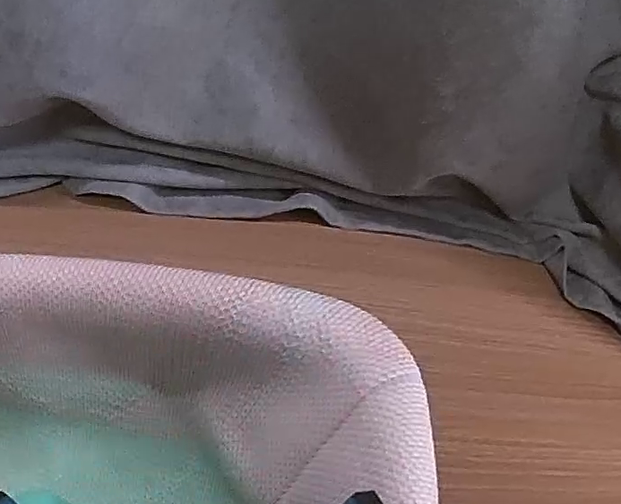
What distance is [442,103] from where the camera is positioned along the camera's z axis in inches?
13.13

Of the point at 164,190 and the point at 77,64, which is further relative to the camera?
the point at 164,190

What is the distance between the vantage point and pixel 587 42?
0.294 m

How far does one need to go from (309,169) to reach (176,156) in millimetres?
97

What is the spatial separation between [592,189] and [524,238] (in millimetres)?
71

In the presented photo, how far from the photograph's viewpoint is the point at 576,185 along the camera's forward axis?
0.406m

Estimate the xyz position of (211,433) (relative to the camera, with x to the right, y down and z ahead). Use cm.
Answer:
(-3.4, 6.4, 18.6)

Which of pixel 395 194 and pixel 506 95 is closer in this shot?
pixel 506 95

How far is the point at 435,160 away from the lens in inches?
14.39

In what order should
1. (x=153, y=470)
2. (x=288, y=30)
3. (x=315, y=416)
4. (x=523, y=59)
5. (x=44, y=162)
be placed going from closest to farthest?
(x=315, y=416) < (x=153, y=470) < (x=523, y=59) < (x=288, y=30) < (x=44, y=162)

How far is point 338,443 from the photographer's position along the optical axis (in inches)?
5.73

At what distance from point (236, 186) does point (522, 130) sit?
0.210 meters

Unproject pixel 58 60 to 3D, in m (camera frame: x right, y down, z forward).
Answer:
(-0.143, -0.121, 0.293)

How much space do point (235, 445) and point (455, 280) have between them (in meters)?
0.247

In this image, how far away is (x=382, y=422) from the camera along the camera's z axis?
140 mm

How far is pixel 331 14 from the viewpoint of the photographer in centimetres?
33.1

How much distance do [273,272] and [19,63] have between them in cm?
21.0

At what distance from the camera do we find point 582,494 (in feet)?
0.843

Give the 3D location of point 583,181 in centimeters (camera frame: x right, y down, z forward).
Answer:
(21.8, -6.3, 39.7)

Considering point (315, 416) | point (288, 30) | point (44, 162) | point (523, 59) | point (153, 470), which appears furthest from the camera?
point (44, 162)

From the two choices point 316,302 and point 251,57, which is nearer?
point 316,302

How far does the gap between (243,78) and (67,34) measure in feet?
0.394

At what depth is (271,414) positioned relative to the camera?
16.9cm
